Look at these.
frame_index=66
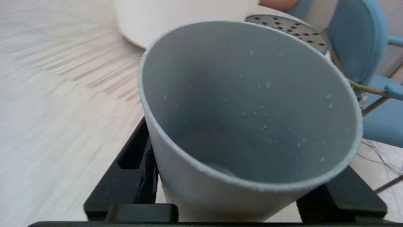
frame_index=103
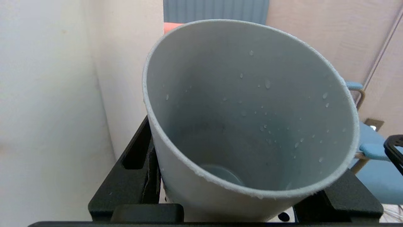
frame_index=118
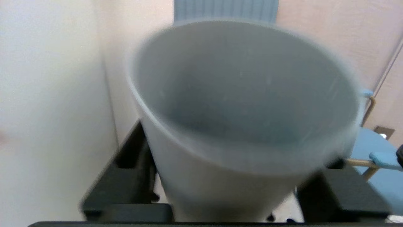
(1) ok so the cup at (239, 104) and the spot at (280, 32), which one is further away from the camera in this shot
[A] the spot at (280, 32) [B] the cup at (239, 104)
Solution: [B]
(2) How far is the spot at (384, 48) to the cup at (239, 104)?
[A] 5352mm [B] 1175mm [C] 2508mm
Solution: [B]
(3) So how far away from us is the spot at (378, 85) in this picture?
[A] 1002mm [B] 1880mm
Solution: [A]
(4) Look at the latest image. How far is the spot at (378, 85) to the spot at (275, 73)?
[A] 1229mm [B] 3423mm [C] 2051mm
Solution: [A]
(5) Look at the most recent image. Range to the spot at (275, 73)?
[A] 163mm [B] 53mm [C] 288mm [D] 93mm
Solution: [D]
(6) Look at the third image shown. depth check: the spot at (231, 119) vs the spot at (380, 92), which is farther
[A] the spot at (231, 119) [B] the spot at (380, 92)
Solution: [B]
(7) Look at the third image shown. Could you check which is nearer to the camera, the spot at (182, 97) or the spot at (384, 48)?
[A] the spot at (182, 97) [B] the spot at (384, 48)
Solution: [A]
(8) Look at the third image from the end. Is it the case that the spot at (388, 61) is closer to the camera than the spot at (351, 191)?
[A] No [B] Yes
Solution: [A]
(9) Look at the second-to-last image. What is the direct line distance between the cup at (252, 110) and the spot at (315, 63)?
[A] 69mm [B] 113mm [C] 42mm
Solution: [C]
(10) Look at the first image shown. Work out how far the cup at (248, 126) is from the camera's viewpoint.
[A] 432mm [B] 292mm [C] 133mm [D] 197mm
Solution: [C]
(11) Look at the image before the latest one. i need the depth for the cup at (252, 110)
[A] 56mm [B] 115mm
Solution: [B]
